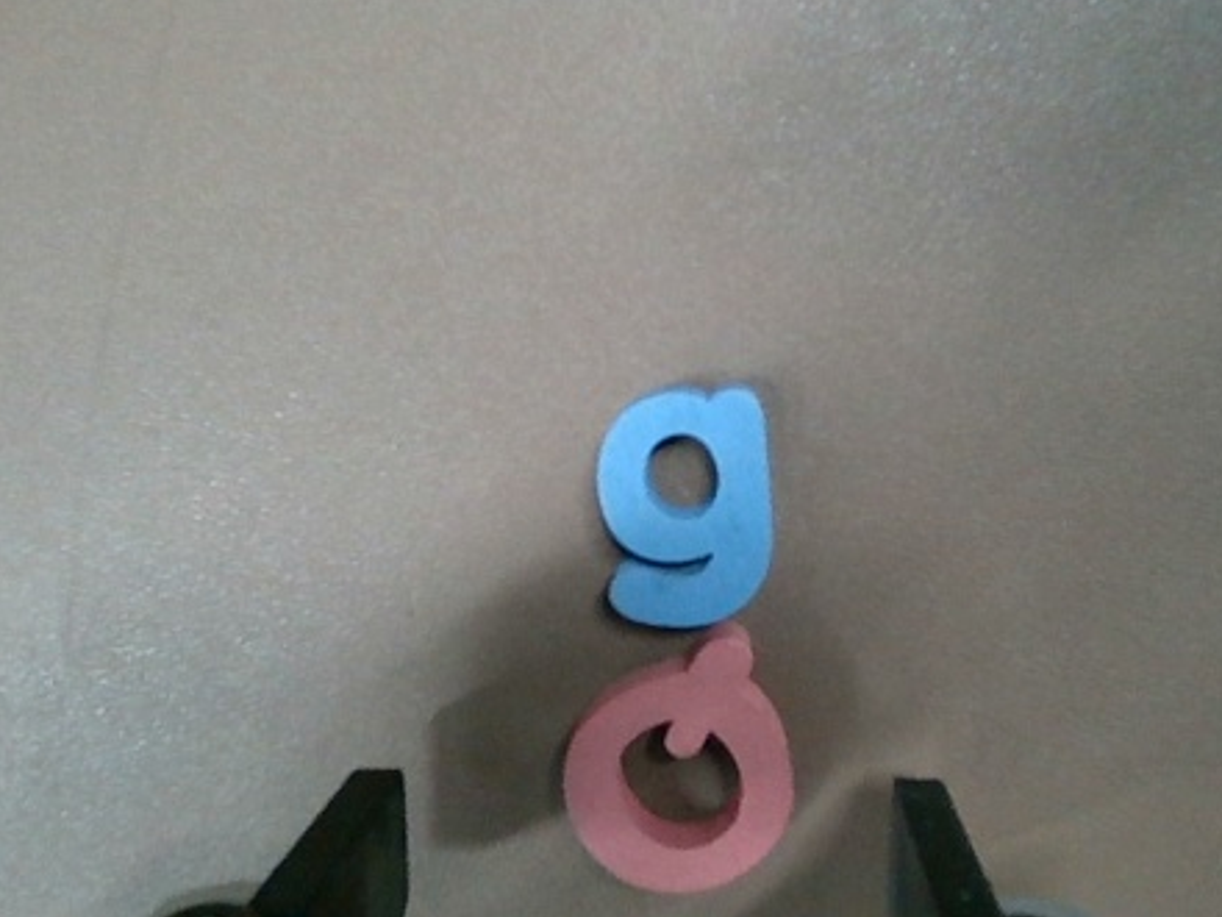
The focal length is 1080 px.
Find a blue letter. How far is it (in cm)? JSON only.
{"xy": [701, 557], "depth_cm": 15.0}
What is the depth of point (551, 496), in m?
0.156
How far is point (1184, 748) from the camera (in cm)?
15.9
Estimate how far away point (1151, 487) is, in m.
0.155
